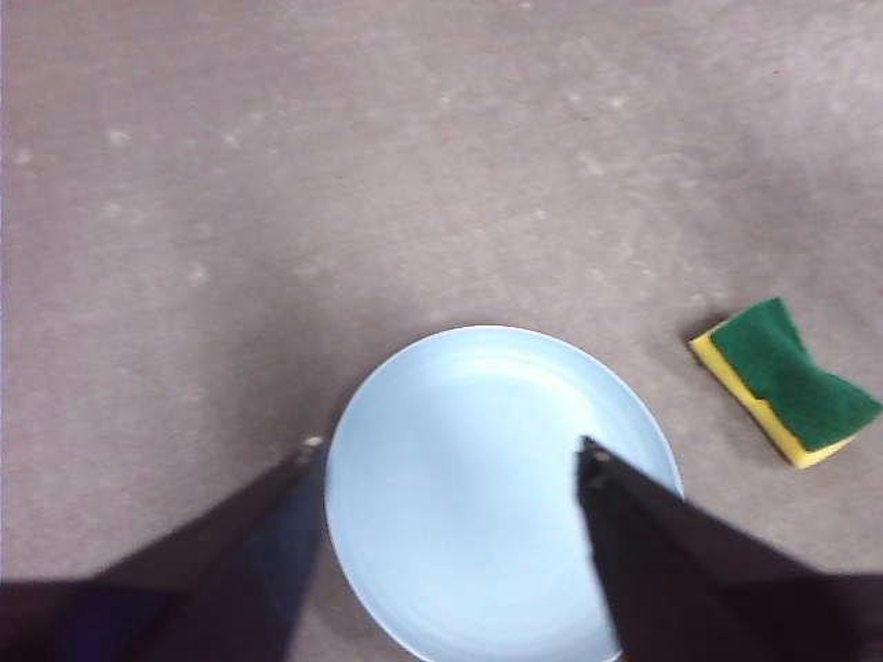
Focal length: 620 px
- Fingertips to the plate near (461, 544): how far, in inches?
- Approx. 9.4 in.
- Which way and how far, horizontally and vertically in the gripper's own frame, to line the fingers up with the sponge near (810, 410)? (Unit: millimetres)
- Right 224 mm and down 112 mm.
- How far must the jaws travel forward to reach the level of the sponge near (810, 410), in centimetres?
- Approx. 23.7 cm.
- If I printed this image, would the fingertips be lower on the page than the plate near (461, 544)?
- No.
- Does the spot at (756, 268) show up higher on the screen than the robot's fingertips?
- Yes.
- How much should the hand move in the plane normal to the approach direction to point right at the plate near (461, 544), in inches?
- Right 0.2 in and down 6.4 in.
